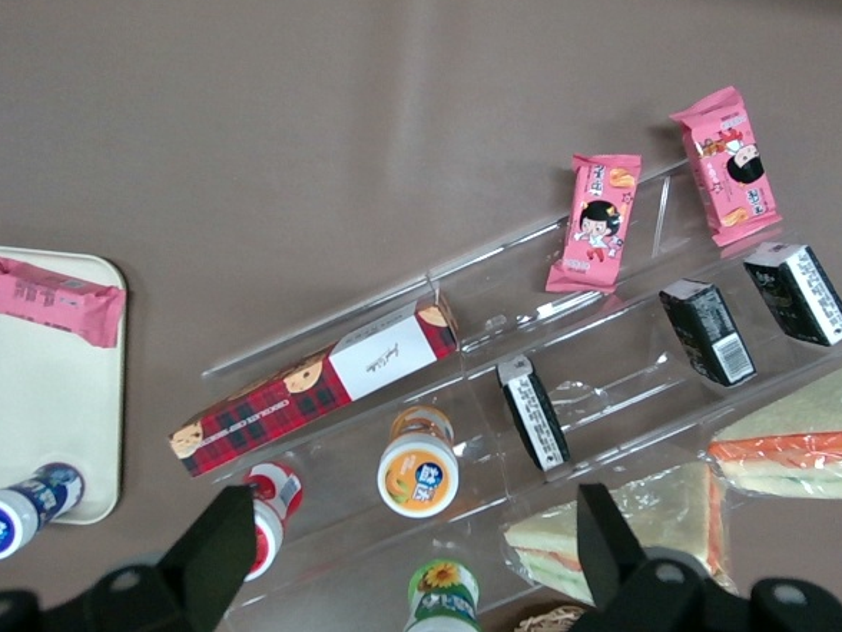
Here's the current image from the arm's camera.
Teleop check — nudging the hand 12 cm forward, would it still be short of the red tartan biscuit box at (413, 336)? Reply YES or NO.
YES
So is the sandwich at (832, 439) left of the fingers, or right of them?
right
left shift needed to align gripper with the red tartan biscuit box? Reply YES or NO.
YES
